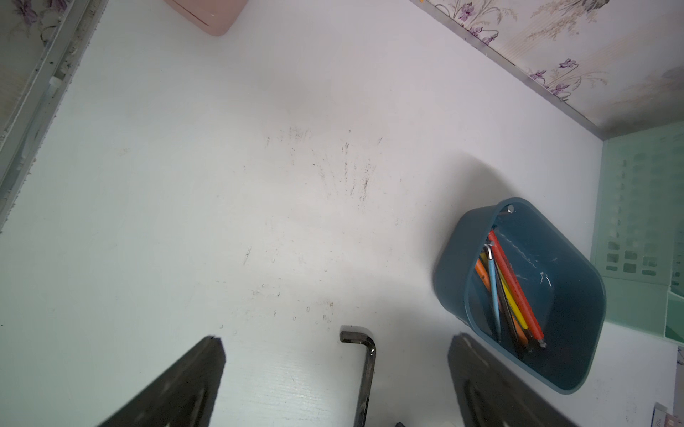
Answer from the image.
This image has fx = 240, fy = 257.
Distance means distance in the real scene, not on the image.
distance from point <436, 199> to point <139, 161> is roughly 34.4 centimetres
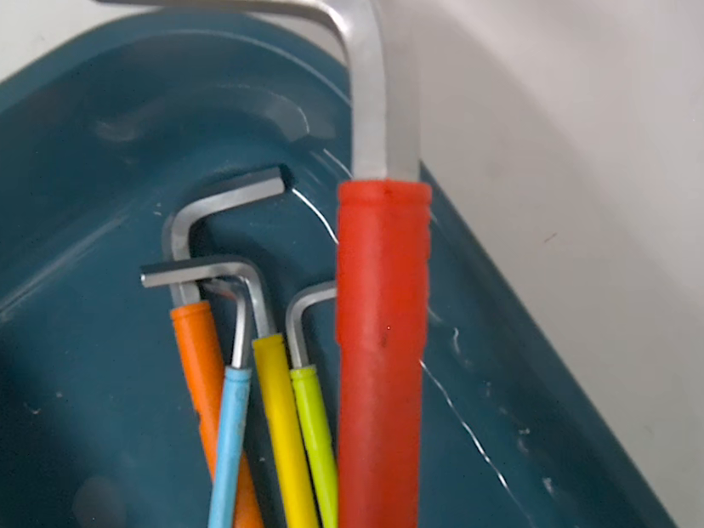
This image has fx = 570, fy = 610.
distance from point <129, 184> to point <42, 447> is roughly 7.9 centimetres
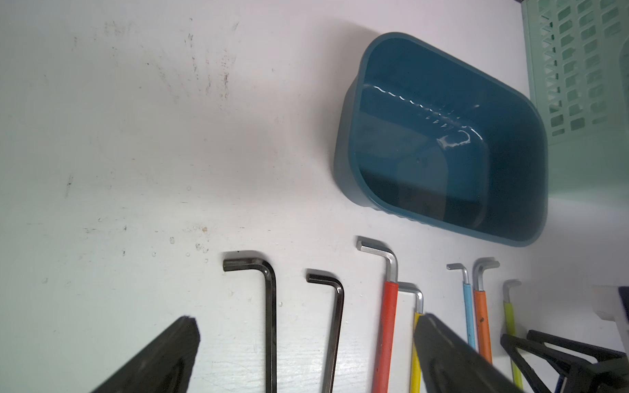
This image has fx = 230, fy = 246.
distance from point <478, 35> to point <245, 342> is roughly 50.4 centimetres
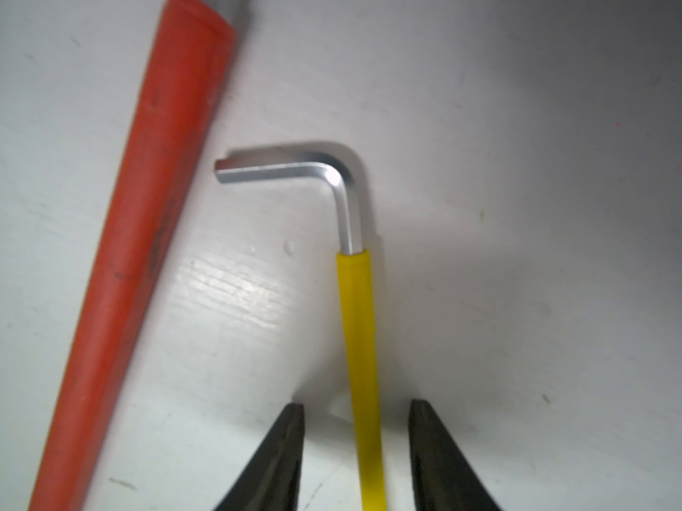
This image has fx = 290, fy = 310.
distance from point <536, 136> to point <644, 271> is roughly 4.4 centimetres
